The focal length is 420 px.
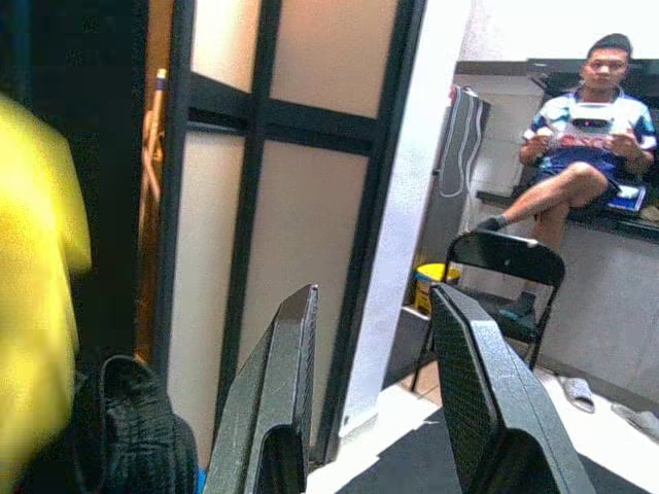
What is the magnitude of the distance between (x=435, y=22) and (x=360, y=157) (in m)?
0.370

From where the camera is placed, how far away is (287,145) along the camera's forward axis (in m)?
0.904

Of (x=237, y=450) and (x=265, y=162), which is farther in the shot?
(x=265, y=162)

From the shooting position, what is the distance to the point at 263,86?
85.0cm

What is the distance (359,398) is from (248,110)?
879 mm

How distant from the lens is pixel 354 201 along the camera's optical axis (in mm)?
1013

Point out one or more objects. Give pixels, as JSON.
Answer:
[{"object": "black folding chair", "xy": [505, 268]}]

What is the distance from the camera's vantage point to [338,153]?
95.5 centimetres

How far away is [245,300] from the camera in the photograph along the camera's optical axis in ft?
3.212

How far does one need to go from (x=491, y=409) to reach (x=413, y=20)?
102.6 centimetres

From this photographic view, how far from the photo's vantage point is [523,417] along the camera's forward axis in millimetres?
67

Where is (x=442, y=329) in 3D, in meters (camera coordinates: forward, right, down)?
(0.095, 0.025, 0.021)

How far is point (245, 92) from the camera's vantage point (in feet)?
2.741

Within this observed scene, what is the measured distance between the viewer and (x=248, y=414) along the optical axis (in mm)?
70

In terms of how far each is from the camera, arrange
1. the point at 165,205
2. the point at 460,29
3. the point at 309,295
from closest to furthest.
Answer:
the point at 309,295
the point at 165,205
the point at 460,29

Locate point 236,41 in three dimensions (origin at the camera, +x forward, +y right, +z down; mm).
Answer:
(795, -183, -383)

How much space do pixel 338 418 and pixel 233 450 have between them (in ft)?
3.943

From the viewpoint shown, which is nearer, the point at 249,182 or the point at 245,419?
the point at 245,419
